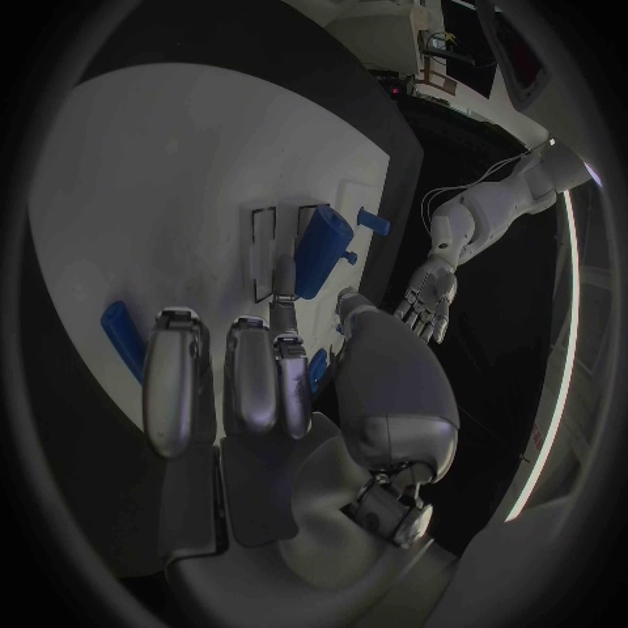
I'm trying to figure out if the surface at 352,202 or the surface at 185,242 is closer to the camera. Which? the surface at 185,242
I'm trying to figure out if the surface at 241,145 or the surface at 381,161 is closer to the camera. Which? the surface at 241,145
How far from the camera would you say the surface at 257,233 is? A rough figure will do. approximately 11 cm
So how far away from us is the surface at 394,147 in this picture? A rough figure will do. approximately 23 cm
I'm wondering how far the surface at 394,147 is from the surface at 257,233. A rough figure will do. approximately 29 cm
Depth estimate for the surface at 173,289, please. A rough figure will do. approximately 8 cm
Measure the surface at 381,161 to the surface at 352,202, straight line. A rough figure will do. approximately 10 cm
